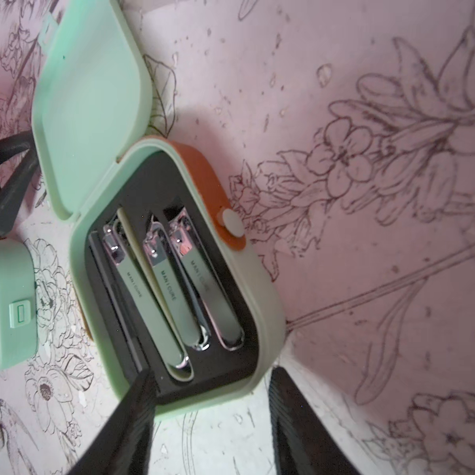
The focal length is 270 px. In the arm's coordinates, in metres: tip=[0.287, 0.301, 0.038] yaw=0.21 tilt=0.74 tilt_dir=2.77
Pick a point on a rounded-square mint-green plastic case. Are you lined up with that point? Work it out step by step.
Rounded-square mint-green plastic case: at (92, 101)
Going straight down, the gripper lands at: (231, 369)
Gap right in the picture ≈ -0.106 m
Gap up in the picture ≈ 0.118 m
Picture right, in the arm's axes = (cos(yaw), sin(yaw)) = (cos(0.21), sin(0.21)) = (0.978, 0.208)
Picture up, in the arm's axes = (-sin(yaw), cos(yaw)) = (-0.208, 0.978)
Move = gap right × picture right + gap up × picture up = -0.106 × (0.978, 0.208) + 0.118 × (-0.208, 0.978) = (-0.128, 0.093) m
Goal = tip + move = (0.287, 0.301) + (-0.128, 0.093) = (0.159, 0.394) m
Length of the move = √((-0.128)² + 0.093²) = 0.158 m
Lined up (within 0.02 m)? 0.158 ≥ 0.02, so no
